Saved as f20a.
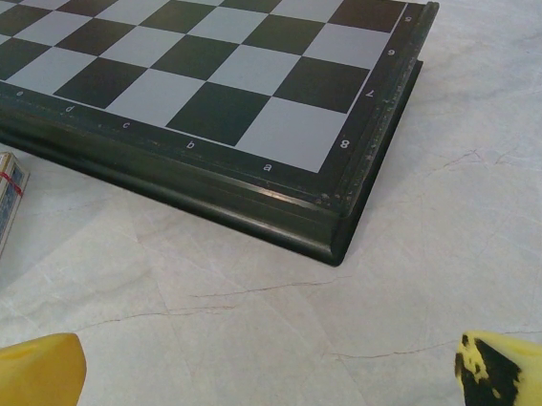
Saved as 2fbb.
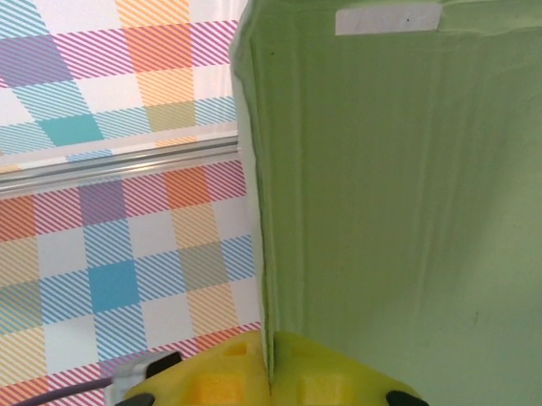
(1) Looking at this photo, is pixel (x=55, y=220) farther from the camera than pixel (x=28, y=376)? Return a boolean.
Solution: true
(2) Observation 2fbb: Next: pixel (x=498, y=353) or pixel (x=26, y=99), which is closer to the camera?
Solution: pixel (x=498, y=353)
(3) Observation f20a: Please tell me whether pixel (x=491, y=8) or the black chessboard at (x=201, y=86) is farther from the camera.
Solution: pixel (x=491, y=8)
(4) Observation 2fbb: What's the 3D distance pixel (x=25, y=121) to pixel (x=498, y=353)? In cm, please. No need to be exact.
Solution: 70 centimeters
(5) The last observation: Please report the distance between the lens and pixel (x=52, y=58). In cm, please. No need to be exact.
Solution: 50 centimeters
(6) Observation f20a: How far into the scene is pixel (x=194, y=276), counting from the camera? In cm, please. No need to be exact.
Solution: 18 centimeters
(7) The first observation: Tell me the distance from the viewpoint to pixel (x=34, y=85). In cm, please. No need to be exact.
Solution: 22 centimeters
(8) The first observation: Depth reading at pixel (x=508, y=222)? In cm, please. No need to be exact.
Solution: 19 centimeters
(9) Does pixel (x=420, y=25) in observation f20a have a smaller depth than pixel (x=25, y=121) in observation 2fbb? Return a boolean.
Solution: true
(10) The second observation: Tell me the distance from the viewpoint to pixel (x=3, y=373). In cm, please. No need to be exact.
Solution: 64 centimeters
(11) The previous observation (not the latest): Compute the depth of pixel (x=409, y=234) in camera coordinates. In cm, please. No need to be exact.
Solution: 18 centimeters
